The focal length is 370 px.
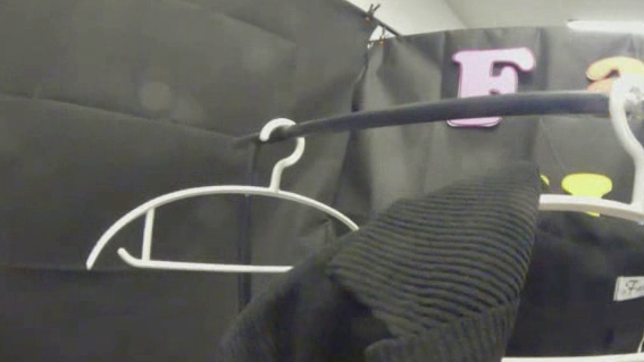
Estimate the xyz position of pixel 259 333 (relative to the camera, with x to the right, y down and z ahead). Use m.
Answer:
(-0.030, 0.070, 0.140)

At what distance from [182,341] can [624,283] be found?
979 millimetres

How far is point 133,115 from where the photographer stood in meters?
0.803

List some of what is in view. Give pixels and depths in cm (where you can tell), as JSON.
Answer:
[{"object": "dark rail", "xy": [491, 107], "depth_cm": 23.0}, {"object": "empty hanger", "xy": [208, 226]}, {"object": "white hanger", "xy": [629, 208]}, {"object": "black sweater", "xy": [424, 287], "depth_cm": 10.8}]

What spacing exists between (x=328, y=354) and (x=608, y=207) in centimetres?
16.1

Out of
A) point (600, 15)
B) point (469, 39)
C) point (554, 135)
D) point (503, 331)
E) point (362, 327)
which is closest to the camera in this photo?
point (503, 331)

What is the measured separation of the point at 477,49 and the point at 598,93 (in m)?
1.054

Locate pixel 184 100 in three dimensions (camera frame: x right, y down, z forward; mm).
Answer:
(-372, -243, 894)

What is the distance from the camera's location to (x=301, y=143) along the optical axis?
1.537 feet

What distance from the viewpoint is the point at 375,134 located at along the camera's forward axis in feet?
3.794

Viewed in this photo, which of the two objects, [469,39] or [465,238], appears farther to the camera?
[469,39]

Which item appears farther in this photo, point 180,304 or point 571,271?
point 180,304

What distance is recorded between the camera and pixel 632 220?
0.157 metres

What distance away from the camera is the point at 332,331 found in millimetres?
131

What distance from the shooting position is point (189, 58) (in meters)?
0.904

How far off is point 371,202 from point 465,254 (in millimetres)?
983

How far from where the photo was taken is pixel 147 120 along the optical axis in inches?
32.60

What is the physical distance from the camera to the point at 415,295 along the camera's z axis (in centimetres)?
10.7
